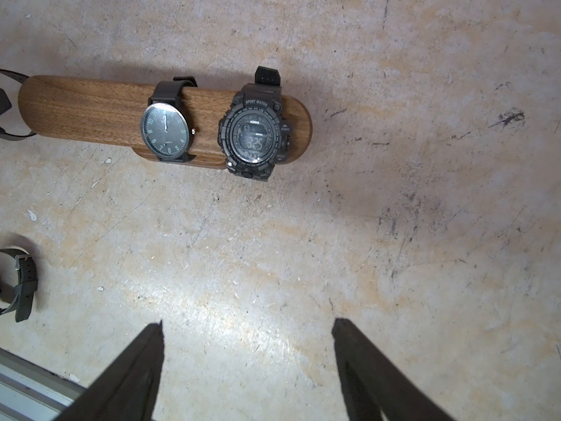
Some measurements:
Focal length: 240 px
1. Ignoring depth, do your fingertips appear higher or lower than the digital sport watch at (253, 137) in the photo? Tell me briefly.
In the photo, the fingertips appear lower than the digital sport watch at (253, 137).
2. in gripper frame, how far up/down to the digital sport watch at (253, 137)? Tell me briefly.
Move the gripper 5.4 cm up.
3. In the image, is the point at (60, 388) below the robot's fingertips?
Yes.
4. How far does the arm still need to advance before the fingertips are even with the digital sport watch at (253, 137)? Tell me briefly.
Close to 10.9 cm.
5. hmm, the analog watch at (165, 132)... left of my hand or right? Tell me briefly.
Pretty sure it's left.
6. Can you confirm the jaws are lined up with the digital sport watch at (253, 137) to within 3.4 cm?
no
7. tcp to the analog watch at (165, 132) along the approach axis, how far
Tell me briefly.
About 12.7 cm along the axis.
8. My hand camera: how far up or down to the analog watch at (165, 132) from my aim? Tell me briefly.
Approximately 5.4 cm up.
